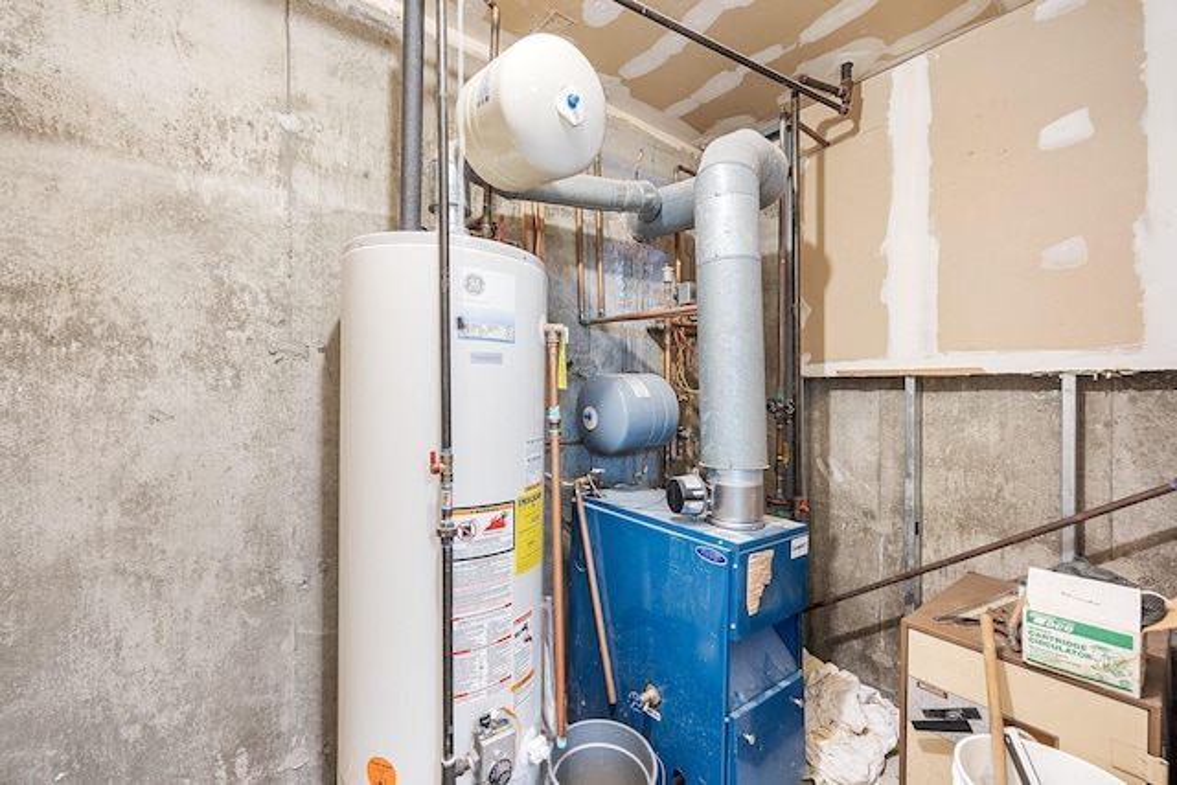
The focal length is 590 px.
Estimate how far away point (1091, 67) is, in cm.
173.0
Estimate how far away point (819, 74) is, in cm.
226.7
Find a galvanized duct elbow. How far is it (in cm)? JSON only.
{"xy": [734, 318], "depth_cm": 168.2}
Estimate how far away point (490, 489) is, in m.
1.37
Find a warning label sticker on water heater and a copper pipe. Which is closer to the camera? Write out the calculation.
Warning label sticker on water heater: at (484, 600), depth ≈ 135.3 cm
Copper pipe: at (556, 534), depth ≈ 167.8 cm
Comparison: 135.3 < 167.8
Closer to the camera: warning label sticker on water heater
